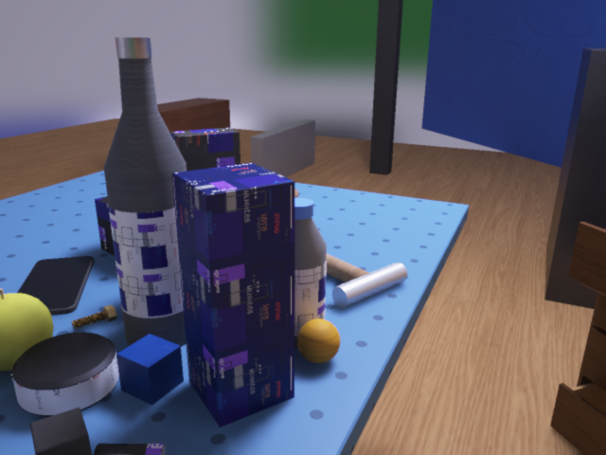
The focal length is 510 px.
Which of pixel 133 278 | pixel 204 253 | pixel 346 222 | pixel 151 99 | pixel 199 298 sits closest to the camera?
pixel 204 253

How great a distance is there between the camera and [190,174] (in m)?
0.403

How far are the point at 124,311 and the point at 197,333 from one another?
0.132 m

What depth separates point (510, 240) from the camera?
255.2cm

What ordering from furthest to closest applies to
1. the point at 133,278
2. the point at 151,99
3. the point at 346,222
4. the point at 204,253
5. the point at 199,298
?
the point at 346,222 → the point at 133,278 → the point at 151,99 → the point at 199,298 → the point at 204,253

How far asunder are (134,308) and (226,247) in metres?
0.185

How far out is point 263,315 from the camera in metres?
0.411

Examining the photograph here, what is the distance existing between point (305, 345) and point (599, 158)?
5.375 ft

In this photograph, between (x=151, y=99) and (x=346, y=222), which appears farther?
(x=346, y=222)

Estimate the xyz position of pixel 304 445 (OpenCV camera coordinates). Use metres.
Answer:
(0.001, 0.172, 0.405)

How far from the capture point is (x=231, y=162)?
745 mm

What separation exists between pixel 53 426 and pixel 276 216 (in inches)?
8.78

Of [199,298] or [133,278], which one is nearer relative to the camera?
[199,298]

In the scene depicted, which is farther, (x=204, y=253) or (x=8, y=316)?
(x=8, y=316)

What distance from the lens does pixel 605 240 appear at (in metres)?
1.045

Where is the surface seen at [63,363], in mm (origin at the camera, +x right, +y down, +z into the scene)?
(-208, 118, 445)

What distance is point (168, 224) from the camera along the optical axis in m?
0.484

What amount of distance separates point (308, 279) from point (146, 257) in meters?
0.157

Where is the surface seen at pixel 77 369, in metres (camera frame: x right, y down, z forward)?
(-0.193, 0.121, 0.437)

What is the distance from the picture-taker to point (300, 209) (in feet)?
1.620

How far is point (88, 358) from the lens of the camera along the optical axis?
17.78 inches

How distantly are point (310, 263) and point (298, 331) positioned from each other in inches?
2.99

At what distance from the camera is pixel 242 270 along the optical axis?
1.271 ft
